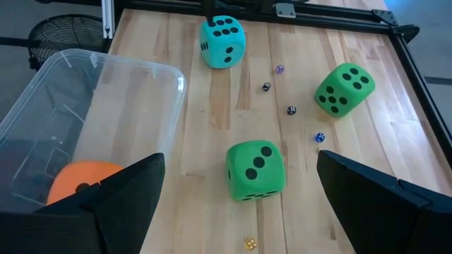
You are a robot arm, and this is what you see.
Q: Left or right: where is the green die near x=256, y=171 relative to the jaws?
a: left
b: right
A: b: right
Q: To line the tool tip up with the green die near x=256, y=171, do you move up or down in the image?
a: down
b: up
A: a: down
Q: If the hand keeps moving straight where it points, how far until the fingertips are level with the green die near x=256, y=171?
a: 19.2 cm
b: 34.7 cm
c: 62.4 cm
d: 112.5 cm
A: a: 19.2 cm
